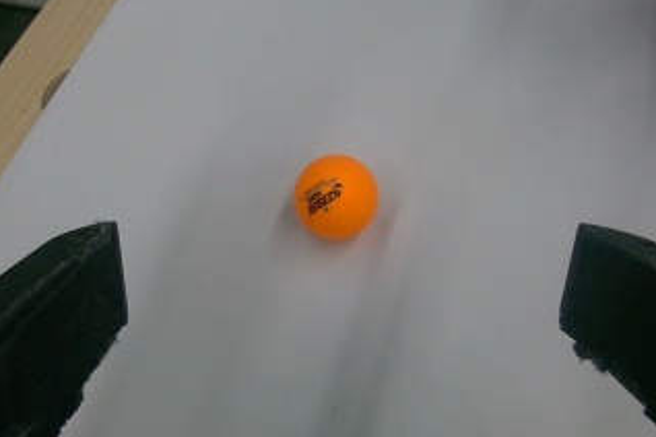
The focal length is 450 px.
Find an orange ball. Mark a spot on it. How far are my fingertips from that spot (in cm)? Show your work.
Where the fingertips would meet: pixel (341, 238), depth ≈ 11.4 cm
Orange ball: pixel (335, 190), depth ≈ 19.8 cm
Ahead = object depth - fingertip depth = 19.8 - 11.4 = 8.4 cm
Right of the fingertips ≈ 0.4 cm
Down from the fingertips ≈ -1.5 cm
Distance = sqrt(ahead^2 + right^2 + down^2) = sqrt(8.4^2 + 0.4^2 + (-1.5)^2) = 8.5 cm
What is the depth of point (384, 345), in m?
0.205
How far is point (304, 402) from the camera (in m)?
0.201
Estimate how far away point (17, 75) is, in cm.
35.9
